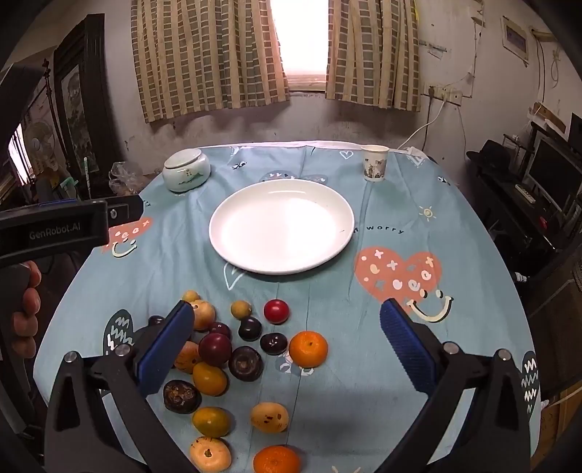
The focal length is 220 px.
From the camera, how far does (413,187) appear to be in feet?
1.573

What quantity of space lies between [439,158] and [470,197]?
39.1cm

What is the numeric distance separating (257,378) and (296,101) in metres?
1.154

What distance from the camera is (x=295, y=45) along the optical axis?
30.85 inches

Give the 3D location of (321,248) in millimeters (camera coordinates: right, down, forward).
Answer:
(53, 17, 358)

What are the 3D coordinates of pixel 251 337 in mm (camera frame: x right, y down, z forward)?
(-45, 122, 253)

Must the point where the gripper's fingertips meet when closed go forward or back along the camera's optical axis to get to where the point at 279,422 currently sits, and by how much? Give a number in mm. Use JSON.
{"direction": "forward", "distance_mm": 34}

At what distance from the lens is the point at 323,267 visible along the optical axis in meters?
0.334

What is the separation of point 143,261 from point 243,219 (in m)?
0.215

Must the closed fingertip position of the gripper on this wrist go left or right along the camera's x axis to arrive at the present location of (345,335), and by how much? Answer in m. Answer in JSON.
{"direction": "right", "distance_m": 0.071}

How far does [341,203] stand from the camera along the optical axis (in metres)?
0.406

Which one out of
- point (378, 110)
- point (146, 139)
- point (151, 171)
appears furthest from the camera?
point (151, 171)

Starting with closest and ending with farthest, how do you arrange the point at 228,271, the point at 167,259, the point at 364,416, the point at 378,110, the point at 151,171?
the point at 364,416
the point at 228,271
the point at 167,259
the point at 378,110
the point at 151,171

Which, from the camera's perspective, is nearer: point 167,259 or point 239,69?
point 167,259

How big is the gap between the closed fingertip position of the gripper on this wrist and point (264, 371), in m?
0.159

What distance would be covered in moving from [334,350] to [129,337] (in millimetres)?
293

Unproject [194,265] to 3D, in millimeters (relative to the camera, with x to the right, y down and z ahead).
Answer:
(-157, 46, 351)

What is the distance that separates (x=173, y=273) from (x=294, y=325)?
0.724 feet

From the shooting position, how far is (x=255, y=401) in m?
0.200

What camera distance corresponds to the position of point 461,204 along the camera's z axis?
0.411m

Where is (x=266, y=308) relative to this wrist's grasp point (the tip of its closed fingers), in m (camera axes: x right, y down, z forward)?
(-0.028, 0.052, 0.142)

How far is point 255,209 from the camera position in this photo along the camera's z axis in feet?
1.463

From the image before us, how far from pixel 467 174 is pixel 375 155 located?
1087 millimetres

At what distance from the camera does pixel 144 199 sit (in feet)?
1.681

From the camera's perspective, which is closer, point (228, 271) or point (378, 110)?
point (228, 271)

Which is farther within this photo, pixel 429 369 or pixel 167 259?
pixel 167 259

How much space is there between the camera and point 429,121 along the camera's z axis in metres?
0.896
